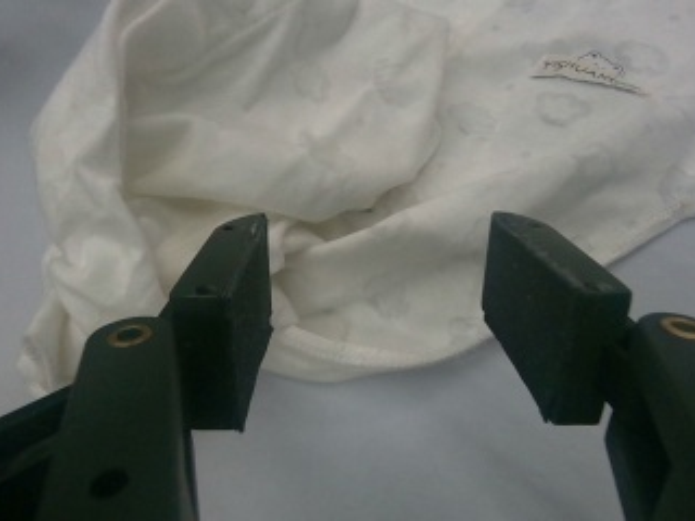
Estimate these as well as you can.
**Question:** How far is the spot at pixel x=105, y=157 from me, looking through this camera, in inches? Leave out the unit.
**Answer:** 4.4

**Question:** How far away from the viewer does the spot at pixel x=424, y=354 sit, in inches? Leave out the unit.
**Answer:** 6.0

**Question:** Out of the spot at pixel x=437, y=344 and the spot at pixel x=604, y=283, which one is the farther away?
**Answer:** spot at pixel x=437, y=344

